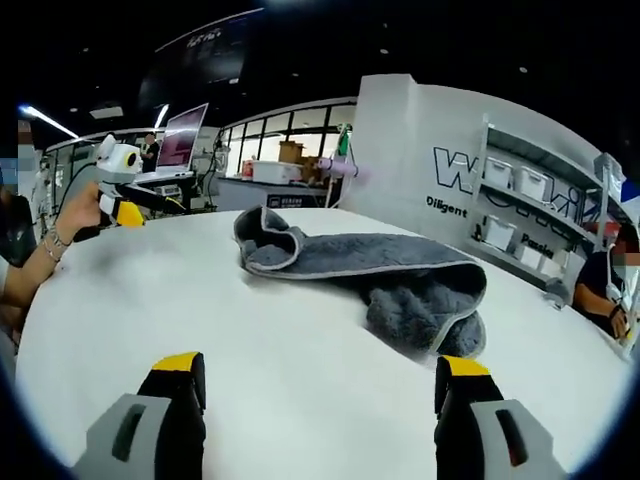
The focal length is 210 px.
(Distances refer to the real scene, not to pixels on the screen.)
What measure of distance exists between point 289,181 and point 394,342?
7.942 feet

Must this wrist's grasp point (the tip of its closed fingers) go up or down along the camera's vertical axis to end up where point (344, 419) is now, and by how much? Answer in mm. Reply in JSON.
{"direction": "down", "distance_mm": 66}

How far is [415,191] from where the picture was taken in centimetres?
245.8

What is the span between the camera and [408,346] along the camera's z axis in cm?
20.7

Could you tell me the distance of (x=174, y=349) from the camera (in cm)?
14.4

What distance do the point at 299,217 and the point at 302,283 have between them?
0.477 metres

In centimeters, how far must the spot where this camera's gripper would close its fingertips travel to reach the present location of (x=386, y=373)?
8.6

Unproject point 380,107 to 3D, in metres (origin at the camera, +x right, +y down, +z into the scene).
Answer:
(0.849, -2.121, 2.347)

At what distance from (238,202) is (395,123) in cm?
233.6

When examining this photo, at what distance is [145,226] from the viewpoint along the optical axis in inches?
16.35

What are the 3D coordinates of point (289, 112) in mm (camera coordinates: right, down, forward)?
(-733, -3388, 4056)

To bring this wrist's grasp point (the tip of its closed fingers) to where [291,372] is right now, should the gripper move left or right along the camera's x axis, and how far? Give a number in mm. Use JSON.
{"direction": "left", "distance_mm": 36}

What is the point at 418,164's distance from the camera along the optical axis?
7.732ft

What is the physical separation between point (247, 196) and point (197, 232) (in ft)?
6.632

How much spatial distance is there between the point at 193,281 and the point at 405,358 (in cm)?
28.2

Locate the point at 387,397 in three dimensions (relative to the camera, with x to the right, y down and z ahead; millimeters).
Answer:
(57, 120, 143)

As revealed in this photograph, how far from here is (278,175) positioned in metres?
2.101

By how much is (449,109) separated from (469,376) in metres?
3.153

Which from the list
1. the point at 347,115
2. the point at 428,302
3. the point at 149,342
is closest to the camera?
the point at 149,342

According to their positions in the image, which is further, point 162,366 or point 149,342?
point 149,342

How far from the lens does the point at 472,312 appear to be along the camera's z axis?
193 millimetres

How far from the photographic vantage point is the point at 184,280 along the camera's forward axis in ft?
0.818

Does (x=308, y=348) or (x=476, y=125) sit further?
(x=476, y=125)

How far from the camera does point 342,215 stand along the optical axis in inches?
37.35

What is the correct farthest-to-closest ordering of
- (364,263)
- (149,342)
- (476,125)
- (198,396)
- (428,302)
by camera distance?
1. (476,125)
2. (364,263)
3. (428,302)
4. (149,342)
5. (198,396)

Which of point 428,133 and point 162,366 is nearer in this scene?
point 162,366

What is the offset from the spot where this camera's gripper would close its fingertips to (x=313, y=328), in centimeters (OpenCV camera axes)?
(-1.9, 2.3, 9.2)
